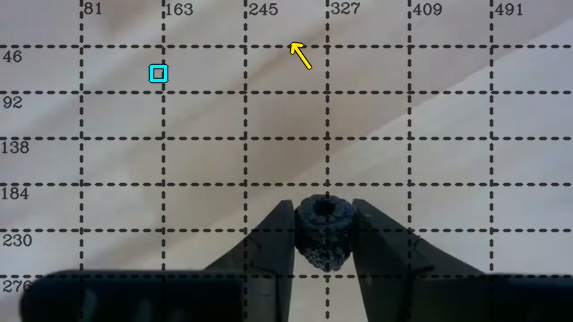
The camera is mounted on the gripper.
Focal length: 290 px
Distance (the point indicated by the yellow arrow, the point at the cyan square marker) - 62 mm
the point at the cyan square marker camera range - 129 mm
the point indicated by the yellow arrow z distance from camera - 129 mm
